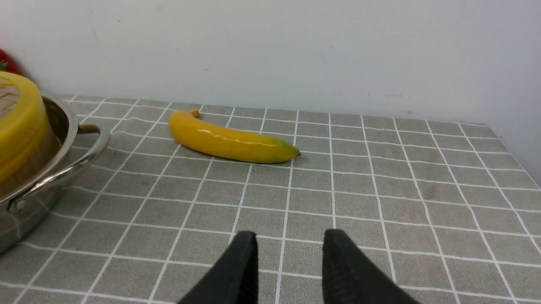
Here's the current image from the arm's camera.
1. How much distance separates the camera from the banana @ (230, 141)?
440 mm
2. Let me know whether the surface at (428, 148) is farther from the camera than 800 mm. Yes or no?
no
3. what is distance of the surface at (202, 257) to the camera
329 mm
4. Which of these is closer to the viewer: the surface at (135, 278) or the surface at (254, 188)?
the surface at (135, 278)
5. What's the straight distance from the banana @ (230, 141) over to the surface at (30, 249)?
216 mm
